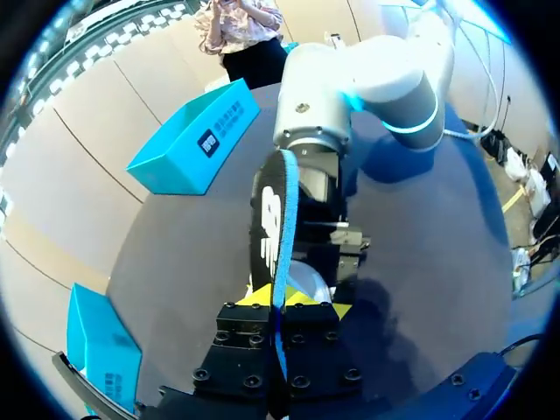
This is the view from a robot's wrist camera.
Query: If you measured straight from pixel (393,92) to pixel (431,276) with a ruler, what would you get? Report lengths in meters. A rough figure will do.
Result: 0.22
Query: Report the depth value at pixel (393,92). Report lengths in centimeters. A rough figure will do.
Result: 13
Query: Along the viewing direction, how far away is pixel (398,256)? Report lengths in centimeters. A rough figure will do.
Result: 20
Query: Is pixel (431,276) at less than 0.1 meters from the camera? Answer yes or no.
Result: No
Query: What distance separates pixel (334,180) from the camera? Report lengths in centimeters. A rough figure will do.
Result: 15
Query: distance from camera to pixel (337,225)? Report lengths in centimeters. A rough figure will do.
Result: 17
